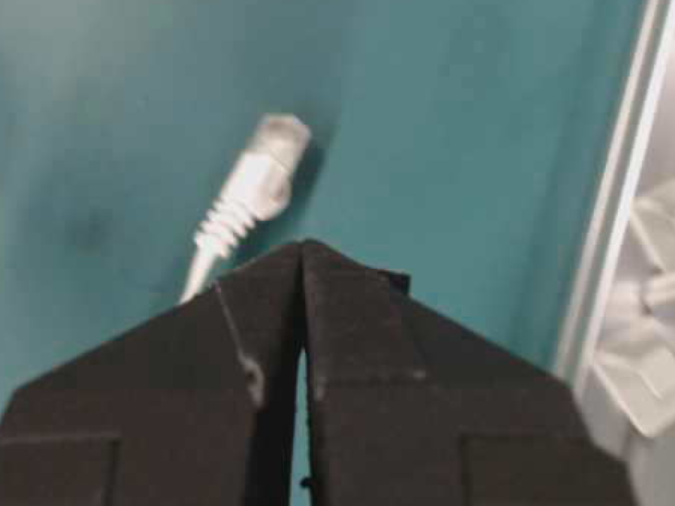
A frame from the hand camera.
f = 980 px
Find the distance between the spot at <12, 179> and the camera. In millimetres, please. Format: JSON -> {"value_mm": 243}
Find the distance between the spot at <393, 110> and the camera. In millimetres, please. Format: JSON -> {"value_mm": 250}
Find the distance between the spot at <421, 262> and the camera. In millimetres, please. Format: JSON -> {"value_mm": 244}
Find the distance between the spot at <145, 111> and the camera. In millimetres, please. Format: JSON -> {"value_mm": 248}
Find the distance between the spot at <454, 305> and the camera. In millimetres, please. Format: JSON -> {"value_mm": 242}
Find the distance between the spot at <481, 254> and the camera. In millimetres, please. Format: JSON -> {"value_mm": 245}
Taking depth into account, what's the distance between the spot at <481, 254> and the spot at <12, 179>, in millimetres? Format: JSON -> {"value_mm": 119}
